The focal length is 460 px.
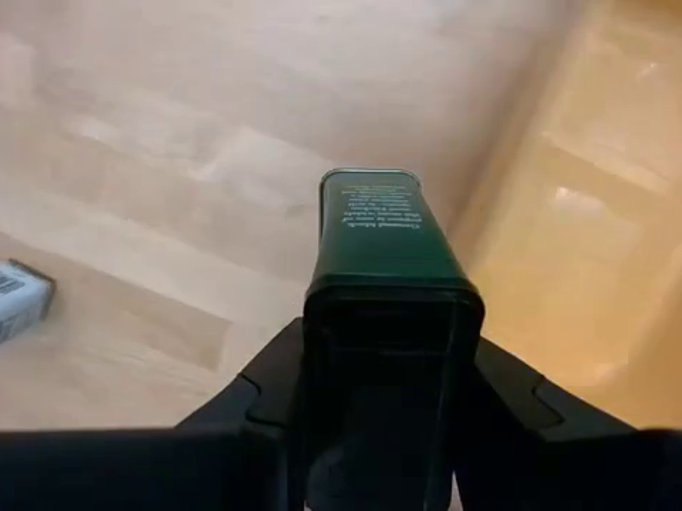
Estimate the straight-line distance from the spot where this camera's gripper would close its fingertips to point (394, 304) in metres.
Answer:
0.039

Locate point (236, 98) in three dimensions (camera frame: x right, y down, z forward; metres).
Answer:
(-0.068, -0.102, 0.299)

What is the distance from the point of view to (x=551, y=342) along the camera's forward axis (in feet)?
1.081

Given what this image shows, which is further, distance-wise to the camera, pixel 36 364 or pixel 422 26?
pixel 36 364

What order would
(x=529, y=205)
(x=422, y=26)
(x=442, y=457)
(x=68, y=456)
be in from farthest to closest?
1. (x=529, y=205)
2. (x=422, y=26)
3. (x=442, y=457)
4. (x=68, y=456)

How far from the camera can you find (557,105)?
0.284 meters

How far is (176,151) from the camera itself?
1.026 feet

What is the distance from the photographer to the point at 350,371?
7.5cm

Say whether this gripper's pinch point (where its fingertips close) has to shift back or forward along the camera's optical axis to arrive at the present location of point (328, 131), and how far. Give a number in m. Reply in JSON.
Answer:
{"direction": "forward", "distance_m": 0.192}

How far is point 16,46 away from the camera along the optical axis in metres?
0.300

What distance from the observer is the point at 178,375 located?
364mm

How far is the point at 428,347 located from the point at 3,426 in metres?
0.466

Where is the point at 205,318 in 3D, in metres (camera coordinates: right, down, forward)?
(-0.103, 0.048, 0.348)

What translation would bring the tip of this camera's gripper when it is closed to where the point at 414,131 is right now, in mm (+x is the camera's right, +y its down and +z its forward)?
(38, -98, 187)

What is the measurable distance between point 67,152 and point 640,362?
42.4 cm

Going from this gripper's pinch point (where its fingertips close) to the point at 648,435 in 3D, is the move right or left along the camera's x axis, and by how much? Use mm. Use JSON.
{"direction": "right", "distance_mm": 17}

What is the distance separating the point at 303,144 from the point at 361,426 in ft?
0.822

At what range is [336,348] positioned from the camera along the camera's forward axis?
7.4 cm

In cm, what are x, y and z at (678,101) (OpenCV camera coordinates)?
(20.2, -9.2, 27.8)

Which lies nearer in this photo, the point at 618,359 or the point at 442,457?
the point at 442,457

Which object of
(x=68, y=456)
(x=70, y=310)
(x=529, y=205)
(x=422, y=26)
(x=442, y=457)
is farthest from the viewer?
(x=70, y=310)

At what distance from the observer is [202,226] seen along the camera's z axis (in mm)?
327

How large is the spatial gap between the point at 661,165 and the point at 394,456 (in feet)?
0.979

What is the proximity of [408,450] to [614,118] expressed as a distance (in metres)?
0.283

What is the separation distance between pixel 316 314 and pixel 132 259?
30.6cm

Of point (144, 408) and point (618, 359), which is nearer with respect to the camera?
point (618, 359)

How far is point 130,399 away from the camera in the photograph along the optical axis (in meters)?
0.375
